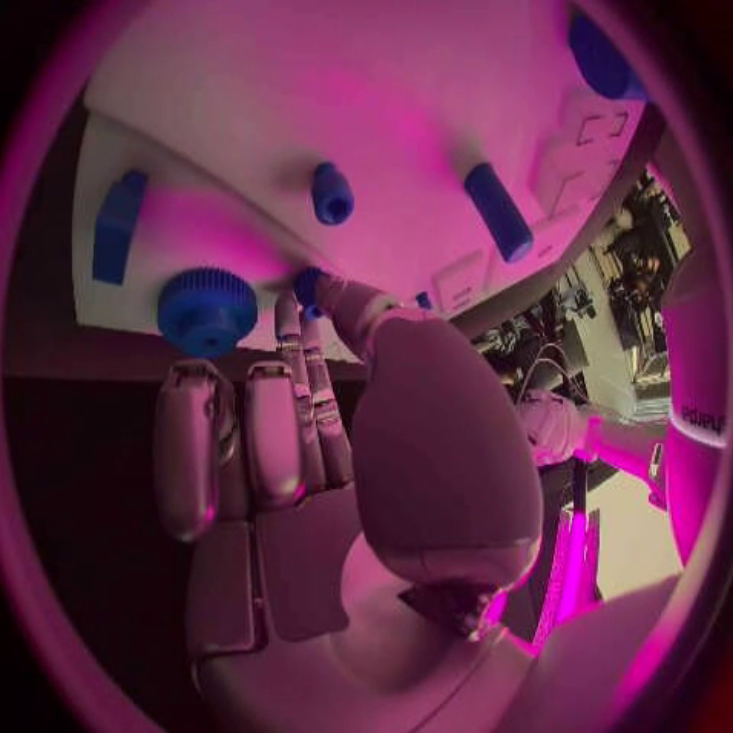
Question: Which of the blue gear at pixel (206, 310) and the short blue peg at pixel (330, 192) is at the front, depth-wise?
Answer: short blue peg

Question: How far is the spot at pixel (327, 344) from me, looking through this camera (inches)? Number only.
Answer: 9.1

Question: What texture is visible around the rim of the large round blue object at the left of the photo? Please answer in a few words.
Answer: Evenly spaced ridged teeth

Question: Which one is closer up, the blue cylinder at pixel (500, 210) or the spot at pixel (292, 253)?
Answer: blue cylinder at pixel (500, 210)

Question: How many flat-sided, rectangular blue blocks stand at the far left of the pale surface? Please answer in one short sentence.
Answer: There is one such block.

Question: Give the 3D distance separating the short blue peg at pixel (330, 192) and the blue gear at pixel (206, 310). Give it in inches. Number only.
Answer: 3.3

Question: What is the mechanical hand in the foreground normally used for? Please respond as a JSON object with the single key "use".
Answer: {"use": "grasping and manipulating objects"}

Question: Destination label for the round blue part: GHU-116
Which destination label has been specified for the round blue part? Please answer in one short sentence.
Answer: The specified destination label is GHU-116.

